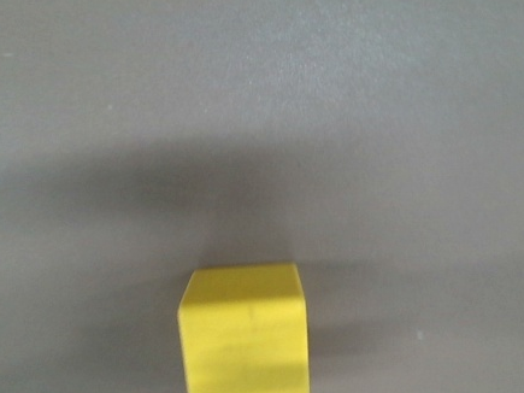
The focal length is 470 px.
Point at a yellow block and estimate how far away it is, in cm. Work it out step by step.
Position in the image: (243, 312)
Edge pixels: (182, 344), (306, 335)
Size in the image = √((306 − 182)² + (344 − 335)²) = 124 px
Physical size ≈ 4.9 cm
Depth = focal length × physical size / size in the image = 470 × 4.9 / 124 = 18.6 cm
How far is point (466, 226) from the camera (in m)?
0.229
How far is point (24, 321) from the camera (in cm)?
23.8
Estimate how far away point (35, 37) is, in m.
0.203
